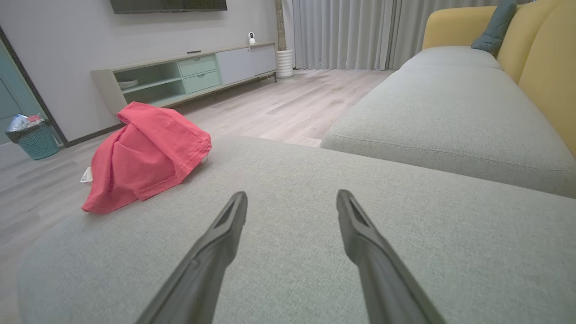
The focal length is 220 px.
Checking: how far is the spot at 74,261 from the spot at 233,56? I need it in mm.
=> approx. 2622 mm
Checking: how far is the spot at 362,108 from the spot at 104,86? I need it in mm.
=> approx. 2070 mm
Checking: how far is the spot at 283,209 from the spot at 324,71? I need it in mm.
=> approx. 3768 mm
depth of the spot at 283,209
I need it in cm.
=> approx. 29.8 cm
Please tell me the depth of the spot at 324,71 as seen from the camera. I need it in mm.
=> approx. 3561 mm
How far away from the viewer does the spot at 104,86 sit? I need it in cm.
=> approx. 173.4 cm
